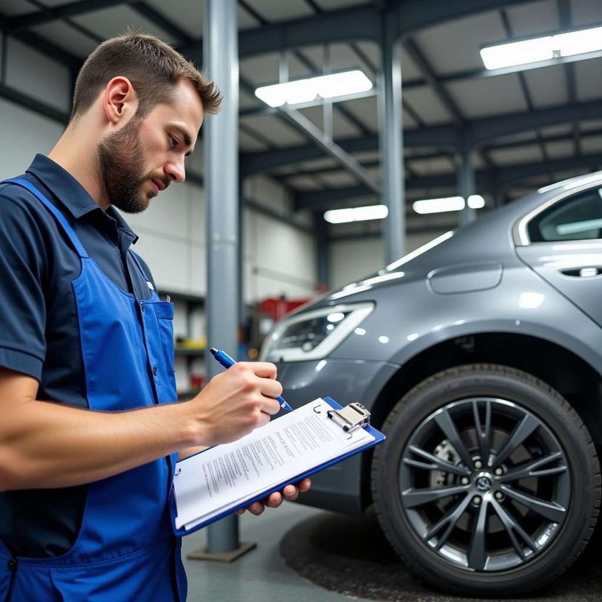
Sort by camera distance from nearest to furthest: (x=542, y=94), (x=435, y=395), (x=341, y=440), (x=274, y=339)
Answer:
(x=341, y=440)
(x=435, y=395)
(x=274, y=339)
(x=542, y=94)

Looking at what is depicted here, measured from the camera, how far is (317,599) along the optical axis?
2072 mm

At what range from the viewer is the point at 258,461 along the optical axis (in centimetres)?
112

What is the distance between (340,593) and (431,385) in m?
0.79

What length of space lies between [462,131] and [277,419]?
11.4 m

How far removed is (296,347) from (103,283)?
1374 mm

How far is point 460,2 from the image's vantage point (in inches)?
260

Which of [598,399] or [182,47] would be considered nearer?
[598,399]

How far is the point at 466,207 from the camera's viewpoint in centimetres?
1038

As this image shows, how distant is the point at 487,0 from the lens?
655 centimetres

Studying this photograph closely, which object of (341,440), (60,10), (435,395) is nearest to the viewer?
(341,440)

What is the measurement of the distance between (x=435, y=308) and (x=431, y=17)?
5.62 meters

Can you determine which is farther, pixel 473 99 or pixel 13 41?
pixel 473 99

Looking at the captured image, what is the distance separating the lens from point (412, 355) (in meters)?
2.12

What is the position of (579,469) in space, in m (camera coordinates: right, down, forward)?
(0.90, 0.54, 1.96)

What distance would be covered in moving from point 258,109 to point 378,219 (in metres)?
8.14

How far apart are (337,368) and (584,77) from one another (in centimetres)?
975

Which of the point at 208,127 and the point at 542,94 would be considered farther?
the point at 542,94

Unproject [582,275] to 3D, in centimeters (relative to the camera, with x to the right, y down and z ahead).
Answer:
(95, -9, 205)

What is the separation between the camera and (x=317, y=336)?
231cm

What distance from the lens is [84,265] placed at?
1013mm

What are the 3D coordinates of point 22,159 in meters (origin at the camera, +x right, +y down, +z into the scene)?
(-3.76, -1.91, 8.22)

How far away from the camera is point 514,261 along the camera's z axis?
2158mm
